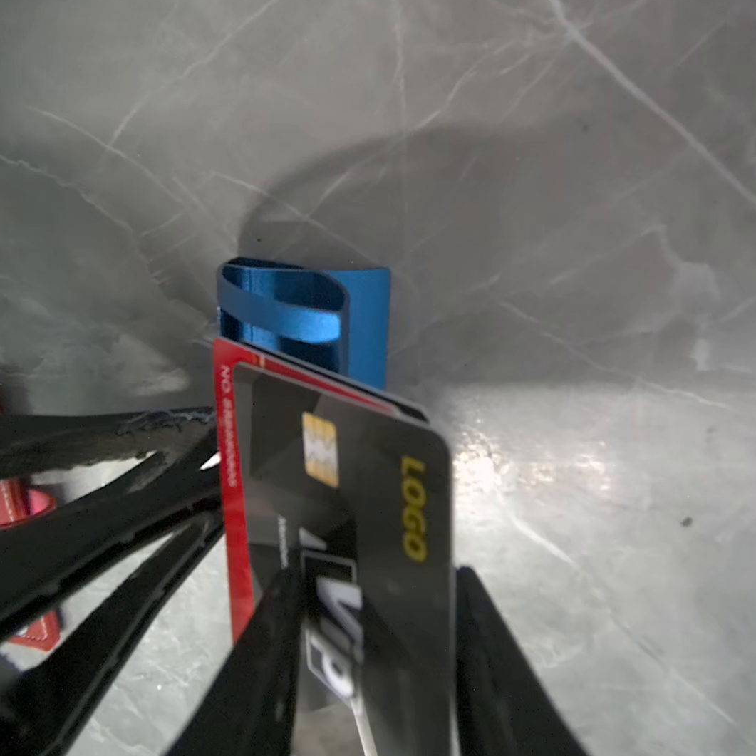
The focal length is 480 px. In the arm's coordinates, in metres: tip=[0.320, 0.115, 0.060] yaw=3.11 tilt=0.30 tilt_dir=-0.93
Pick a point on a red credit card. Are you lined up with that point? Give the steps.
Red credit card: pixel (227, 426)
Where the gripper would land: (365, 595)
Offset right in the picture ≈ -0.032 m
Offset up in the picture ≈ 0.027 m
Picture right, in the arm's axes = (cos(yaw), sin(yaw)) = (cos(3.11), sin(3.11)) = (-1.000, 0.032)
Picture up, in the arm's axes = (-sin(yaw), cos(yaw)) = (-0.032, -1.000)
Move = offset right × picture right + offset up × picture up = -0.032 × (-1.000, 0.032) + 0.027 × (-0.032, -1.000) = (0.031, -0.028) m
Goal = tip + move = (0.320, 0.115) + (0.031, -0.028) = (0.351, 0.087) m
Distance to move = √(0.031² + (-0.028)²) = 0.042 m
Lined up (within 0.02 m)? 0.042 ≥ 0.02, so no
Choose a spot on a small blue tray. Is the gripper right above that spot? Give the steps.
Small blue tray: pixel (365, 319)
Where the gripper would land: (365, 595)
Offset right in the picture ≈ -0.008 m
Offset up in the picture ≈ 0.043 m
Picture right, in the arm's axes = (cos(yaw), sin(yaw)) = (cos(3.11), sin(3.11)) = (-1.000, 0.032)
Picture up, in the arm's axes = (-sin(yaw), cos(yaw)) = (-0.032, -1.000)
Move = offset right × picture right + offset up × picture up = -0.008 × (-1.000, 0.032) + 0.043 × (-0.032, -1.000) = (0.007, -0.043) m
Goal = tip + move = (0.320, 0.115) + (0.007, -0.043) = (0.327, 0.072) m
Distance to move = √(0.007² + (-0.043)²) = 0.044 m
Lined up (within 0.02 m)? 0.044 ≥ 0.02, so no
